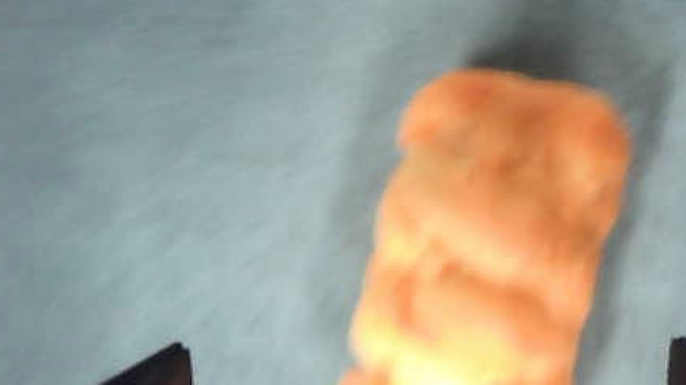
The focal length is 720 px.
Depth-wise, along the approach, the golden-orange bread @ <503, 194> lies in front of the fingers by 4.5cm.
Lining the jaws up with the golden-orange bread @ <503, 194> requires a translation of 1.6cm right and 1.4cm up.
